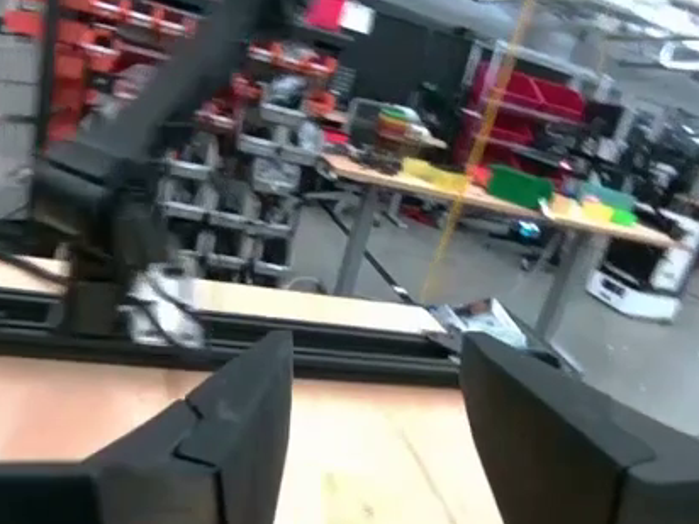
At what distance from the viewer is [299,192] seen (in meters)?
2.009

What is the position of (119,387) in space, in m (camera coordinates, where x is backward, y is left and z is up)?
(-0.394, 0.169, -0.092)

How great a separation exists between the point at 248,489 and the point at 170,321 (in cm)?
39.1

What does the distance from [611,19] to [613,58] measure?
32.5 centimetres

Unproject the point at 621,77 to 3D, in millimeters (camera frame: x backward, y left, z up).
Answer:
(-4918, -2392, 1631)

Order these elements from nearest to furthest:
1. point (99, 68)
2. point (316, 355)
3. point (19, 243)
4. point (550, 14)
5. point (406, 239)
point (316, 355) < point (99, 68) < point (19, 243) < point (406, 239) < point (550, 14)

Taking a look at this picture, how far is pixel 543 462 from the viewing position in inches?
2.98

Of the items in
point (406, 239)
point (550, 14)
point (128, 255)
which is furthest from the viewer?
point (550, 14)

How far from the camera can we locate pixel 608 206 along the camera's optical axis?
272.2cm

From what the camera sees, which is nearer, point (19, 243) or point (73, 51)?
point (73, 51)

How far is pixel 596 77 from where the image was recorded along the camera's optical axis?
4921 millimetres

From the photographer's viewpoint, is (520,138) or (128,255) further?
(520,138)

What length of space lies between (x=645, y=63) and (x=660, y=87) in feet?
0.807

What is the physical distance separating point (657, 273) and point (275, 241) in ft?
9.727

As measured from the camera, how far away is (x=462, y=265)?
371.3 centimetres

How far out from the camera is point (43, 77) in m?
2.031

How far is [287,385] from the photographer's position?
3.65 inches

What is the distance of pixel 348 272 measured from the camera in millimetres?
2520

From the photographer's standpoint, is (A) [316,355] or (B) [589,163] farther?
(B) [589,163]

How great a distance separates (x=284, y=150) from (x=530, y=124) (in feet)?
9.214

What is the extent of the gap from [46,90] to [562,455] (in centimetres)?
240.4

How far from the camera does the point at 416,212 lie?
461.9cm

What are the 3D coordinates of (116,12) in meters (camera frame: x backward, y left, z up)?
(-1.800, 0.788, 0.842)
